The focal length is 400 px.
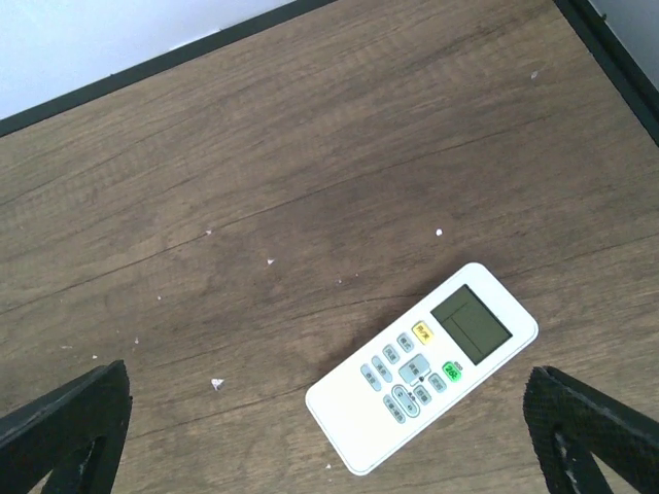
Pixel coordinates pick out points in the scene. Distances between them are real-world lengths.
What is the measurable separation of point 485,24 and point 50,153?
0.379 metres

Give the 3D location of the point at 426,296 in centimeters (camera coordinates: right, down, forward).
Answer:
(5.8, 2.9, 23.7)

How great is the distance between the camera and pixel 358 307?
0.259 metres

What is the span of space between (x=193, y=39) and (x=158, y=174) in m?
0.155

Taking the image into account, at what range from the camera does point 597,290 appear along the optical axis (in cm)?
23.6

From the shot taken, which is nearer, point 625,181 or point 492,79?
point 625,181

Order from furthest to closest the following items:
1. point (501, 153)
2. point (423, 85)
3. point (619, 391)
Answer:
point (423, 85) > point (501, 153) > point (619, 391)

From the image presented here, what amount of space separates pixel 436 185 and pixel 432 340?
10.7cm

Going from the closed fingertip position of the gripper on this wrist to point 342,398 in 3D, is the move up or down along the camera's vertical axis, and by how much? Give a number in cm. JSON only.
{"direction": "down", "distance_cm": 5.2}

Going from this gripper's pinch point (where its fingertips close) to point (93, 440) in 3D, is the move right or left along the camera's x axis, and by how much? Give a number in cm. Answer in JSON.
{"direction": "left", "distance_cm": 4.9}

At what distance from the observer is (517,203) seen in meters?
0.261

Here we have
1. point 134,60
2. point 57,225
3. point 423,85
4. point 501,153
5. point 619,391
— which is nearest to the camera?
point 619,391

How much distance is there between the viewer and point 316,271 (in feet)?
0.891

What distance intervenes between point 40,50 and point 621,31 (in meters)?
0.484

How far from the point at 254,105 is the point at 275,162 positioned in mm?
58

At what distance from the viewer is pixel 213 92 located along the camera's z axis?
0.337 meters

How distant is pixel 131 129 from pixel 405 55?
0.774ft

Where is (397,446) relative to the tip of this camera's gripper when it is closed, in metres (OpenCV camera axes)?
(0.036, 0.073, 0.119)

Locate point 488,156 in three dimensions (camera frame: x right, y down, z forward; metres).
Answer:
(0.110, -0.062, 0.274)

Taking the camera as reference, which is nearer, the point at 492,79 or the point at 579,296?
the point at 579,296

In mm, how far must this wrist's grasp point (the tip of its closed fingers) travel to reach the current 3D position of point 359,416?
142

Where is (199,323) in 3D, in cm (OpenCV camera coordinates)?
(-8.8, 5.3, 27.5)

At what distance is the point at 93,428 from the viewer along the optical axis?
0.080 m

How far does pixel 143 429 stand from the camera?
0.260 m

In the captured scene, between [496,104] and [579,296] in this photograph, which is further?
[496,104]

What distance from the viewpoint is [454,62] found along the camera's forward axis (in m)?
0.303

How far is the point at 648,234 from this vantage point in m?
0.240
